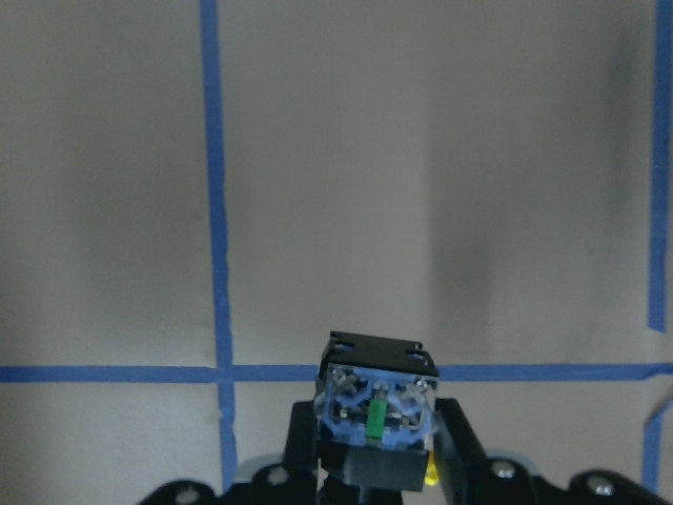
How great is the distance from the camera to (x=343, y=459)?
0.141m

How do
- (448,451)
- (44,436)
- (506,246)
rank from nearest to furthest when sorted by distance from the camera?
1. (448,451)
2. (506,246)
3. (44,436)

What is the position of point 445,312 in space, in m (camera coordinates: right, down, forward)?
(0.060, 0.033, 0.273)

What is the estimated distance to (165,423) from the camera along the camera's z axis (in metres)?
0.285

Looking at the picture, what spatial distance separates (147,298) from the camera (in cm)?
27.8

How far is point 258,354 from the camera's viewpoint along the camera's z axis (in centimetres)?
27.9

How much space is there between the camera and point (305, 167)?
268 mm

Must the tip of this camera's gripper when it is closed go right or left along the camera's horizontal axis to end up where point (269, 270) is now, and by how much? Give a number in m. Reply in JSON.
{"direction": "left", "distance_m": 0.050}

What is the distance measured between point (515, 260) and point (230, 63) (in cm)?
18.9

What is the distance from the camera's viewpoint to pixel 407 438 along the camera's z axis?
0.459 ft

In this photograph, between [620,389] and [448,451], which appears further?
[620,389]

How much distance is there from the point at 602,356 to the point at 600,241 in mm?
64

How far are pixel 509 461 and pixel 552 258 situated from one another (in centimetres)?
17.8

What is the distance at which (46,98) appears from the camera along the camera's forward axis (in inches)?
10.63

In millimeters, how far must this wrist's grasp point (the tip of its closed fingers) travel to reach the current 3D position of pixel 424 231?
134

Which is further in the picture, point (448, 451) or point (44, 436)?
point (44, 436)

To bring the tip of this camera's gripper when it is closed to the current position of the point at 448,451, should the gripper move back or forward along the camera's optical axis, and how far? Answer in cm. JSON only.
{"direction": "back", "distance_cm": 2.6}

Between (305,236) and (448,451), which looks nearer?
(448,451)

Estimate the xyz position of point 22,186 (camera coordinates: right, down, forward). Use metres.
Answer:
(-0.178, -0.038, 0.275)

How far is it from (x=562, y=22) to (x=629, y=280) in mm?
143

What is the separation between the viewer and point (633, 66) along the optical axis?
0.257 meters

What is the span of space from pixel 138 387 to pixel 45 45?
19.8 cm

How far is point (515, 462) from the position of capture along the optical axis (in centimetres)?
11.5

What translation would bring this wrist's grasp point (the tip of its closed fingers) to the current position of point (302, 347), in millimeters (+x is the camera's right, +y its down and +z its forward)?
(-32, -5, 117)

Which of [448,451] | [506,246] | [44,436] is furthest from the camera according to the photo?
[44,436]

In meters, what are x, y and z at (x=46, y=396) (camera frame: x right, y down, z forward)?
(-0.171, 0.084, 0.286)

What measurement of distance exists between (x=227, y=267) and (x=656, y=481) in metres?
0.274
